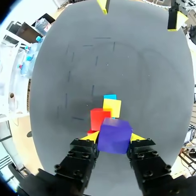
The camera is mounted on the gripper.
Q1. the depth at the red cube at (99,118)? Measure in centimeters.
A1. Its depth is about 12.0 centimeters.

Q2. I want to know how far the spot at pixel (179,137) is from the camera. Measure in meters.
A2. The camera is 0.186 meters from the spot at pixel (179,137).

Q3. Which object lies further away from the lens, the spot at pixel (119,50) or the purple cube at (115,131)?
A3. It would be the spot at pixel (119,50).

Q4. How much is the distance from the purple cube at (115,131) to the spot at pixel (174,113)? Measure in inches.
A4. Roughly 10.2 inches in a straight line.

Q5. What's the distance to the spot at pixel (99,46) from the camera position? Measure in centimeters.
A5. Its depth is about 23.9 centimeters.

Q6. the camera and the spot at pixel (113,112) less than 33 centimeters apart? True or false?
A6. True.

